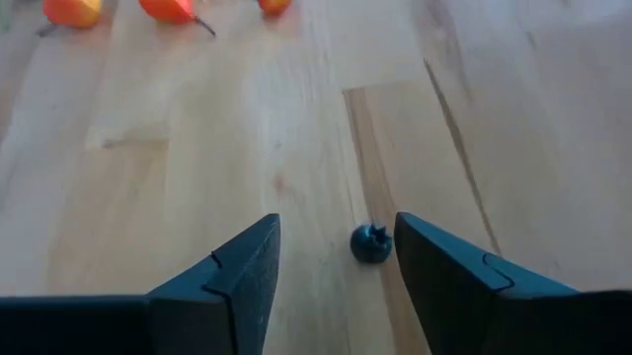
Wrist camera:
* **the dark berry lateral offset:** Right by 11 mm
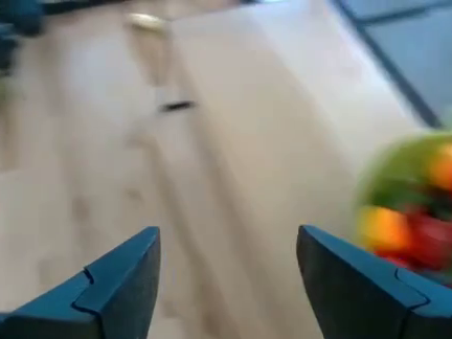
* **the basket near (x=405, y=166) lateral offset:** Right by 130 mm
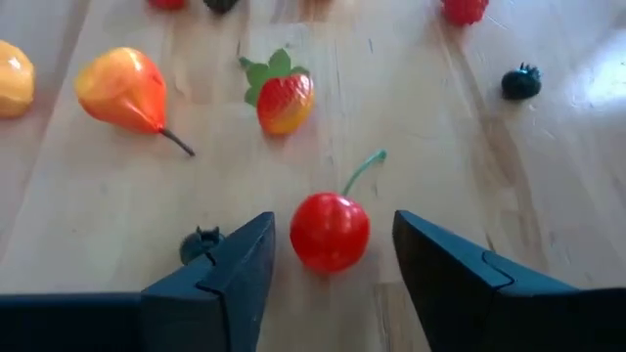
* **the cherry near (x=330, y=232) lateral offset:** Left by 4 mm
